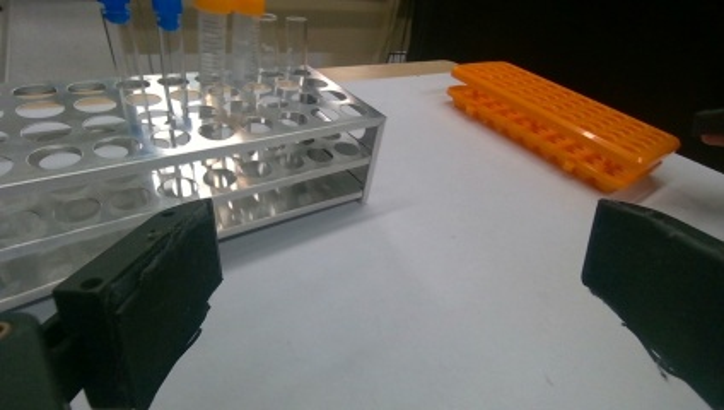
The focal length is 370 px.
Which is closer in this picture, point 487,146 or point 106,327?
point 106,327

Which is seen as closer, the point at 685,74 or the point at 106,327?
the point at 106,327

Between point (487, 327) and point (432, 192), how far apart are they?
0.439ft

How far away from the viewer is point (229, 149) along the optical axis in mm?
192

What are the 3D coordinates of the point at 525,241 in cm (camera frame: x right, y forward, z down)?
(12.9, 29.3, 2.9)

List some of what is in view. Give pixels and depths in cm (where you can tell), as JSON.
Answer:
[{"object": "orange rack", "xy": [564, 123], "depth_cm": 38.2}, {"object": "metal rack", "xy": [197, 146], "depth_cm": 18.5}, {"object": "orange caps", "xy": [226, 5]}]

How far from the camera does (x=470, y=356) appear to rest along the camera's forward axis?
0.203 m

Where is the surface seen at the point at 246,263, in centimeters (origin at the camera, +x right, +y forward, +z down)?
(-6.9, 22.4, 3.6)

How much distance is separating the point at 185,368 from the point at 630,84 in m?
1.231

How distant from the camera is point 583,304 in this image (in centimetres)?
24.9

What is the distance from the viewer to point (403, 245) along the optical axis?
0.867ft

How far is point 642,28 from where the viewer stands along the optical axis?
951mm

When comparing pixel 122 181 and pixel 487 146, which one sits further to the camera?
pixel 487 146

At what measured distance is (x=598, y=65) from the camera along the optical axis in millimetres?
1064

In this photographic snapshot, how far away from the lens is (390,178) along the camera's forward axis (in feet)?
1.079

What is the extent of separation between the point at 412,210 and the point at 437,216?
2.1 centimetres

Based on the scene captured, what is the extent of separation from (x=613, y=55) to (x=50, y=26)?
3043 mm

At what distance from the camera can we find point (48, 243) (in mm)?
162
